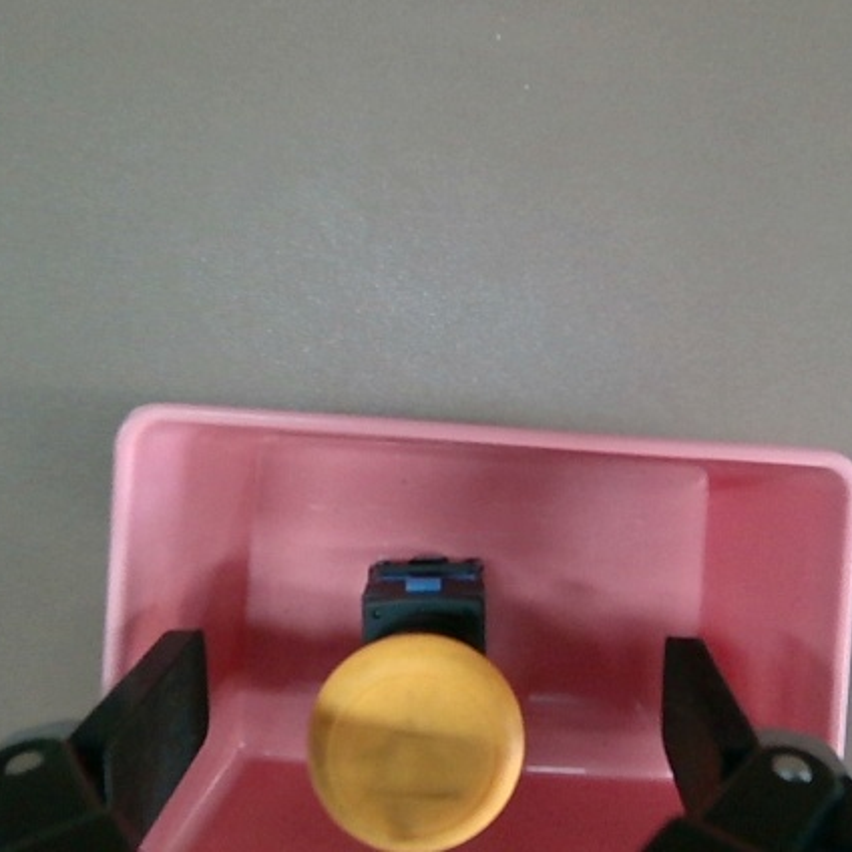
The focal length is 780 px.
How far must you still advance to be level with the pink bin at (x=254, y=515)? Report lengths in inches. 2.1 in
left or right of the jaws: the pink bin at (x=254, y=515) left
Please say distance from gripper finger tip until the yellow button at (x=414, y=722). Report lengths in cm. 2.8 cm
